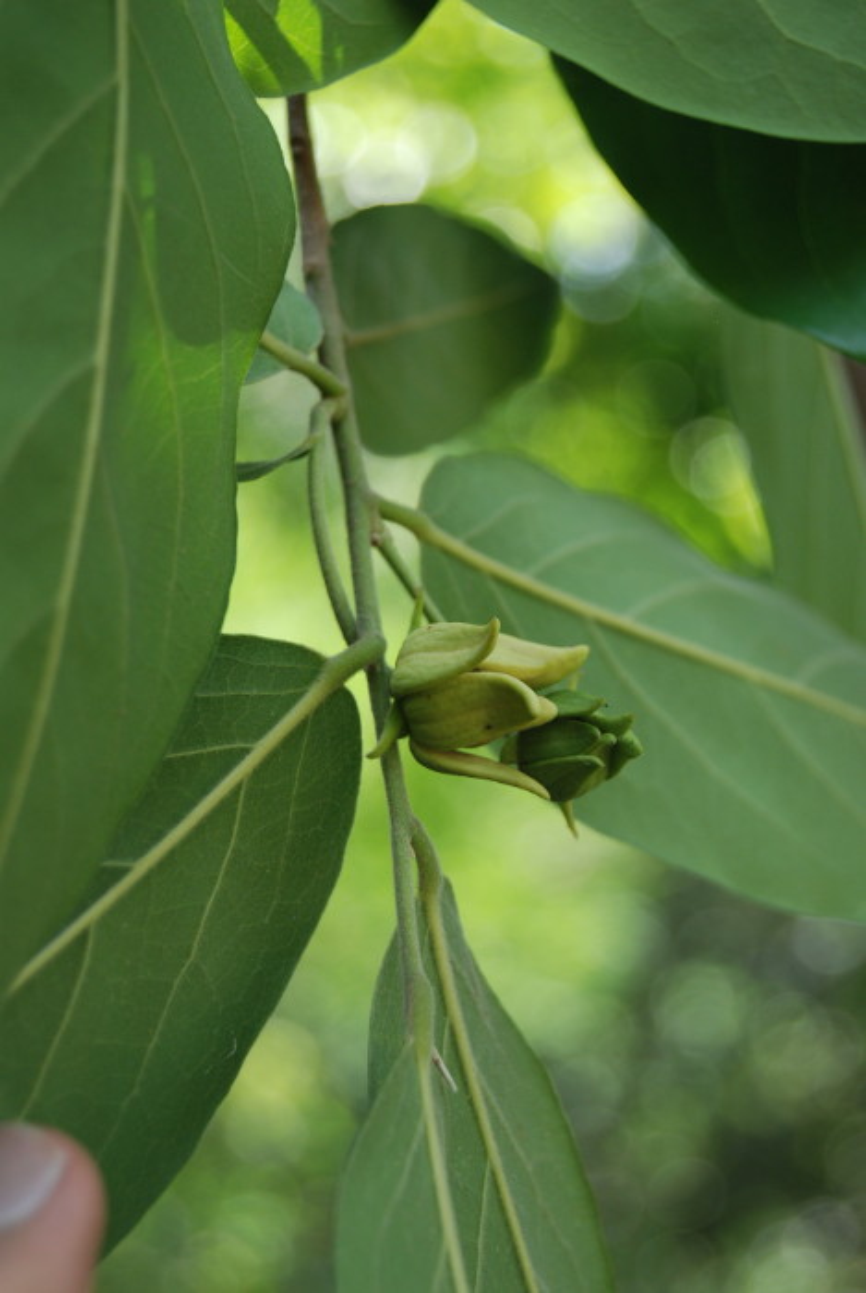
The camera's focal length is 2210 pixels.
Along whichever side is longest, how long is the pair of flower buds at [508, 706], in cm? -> about 3.7 centimeters
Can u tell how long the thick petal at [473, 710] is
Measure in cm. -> about 2.1 centimeters
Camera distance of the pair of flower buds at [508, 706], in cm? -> about 31.3 centimeters
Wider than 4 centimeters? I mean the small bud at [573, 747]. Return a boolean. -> false
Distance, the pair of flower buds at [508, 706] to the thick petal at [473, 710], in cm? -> about 0.5 centimeters
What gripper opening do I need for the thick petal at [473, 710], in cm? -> about 1.0 centimeters
